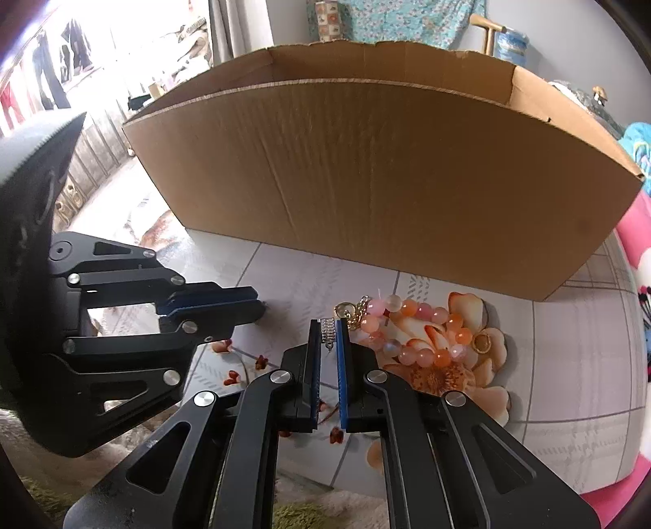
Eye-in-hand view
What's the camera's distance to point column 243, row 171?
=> About 11.5 centimeters
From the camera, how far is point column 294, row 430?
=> About 6.7 centimeters
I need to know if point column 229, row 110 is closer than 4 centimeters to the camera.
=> No
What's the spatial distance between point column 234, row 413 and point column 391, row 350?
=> About 8.8 centimeters
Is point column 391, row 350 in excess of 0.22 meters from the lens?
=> No
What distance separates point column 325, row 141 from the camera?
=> About 8.8 centimeters
